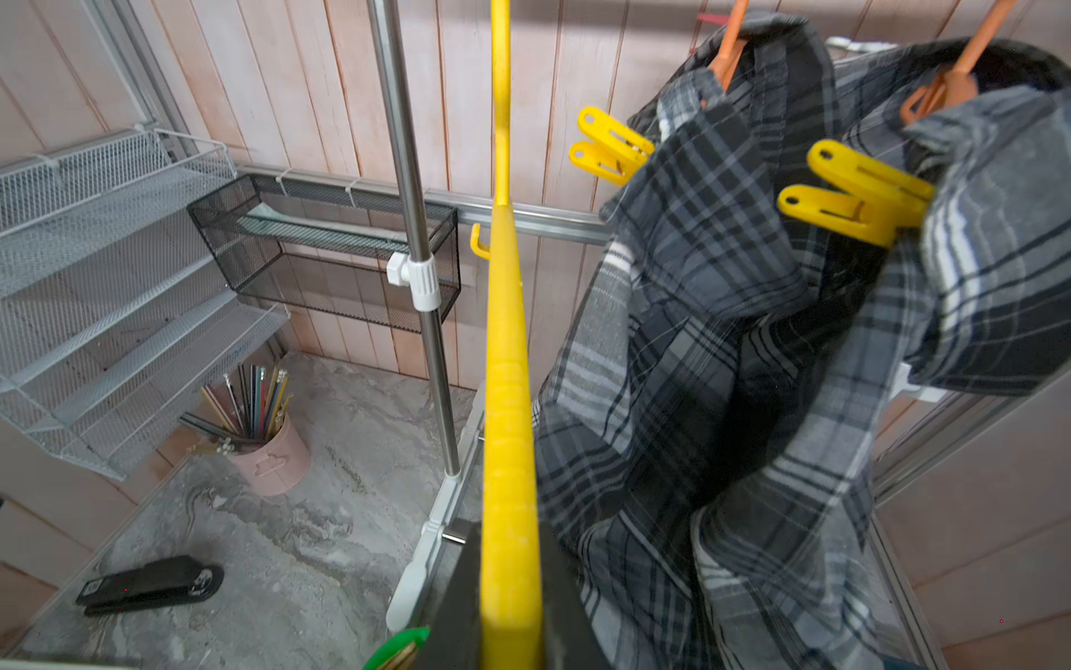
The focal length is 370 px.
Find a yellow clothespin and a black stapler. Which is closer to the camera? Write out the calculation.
Yellow clothespin: at (883, 201), depth ≈ 12.5 cm
Black stapler: at (176, 580), depth ≈ 48.2 cm
Compare the depths: 12.5 < 48.2
Answer: yellow clothespin
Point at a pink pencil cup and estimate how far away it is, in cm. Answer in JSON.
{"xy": [273, 468], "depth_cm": 57.7}
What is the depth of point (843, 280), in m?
0.191
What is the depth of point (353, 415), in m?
0.732
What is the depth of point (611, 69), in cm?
43.3
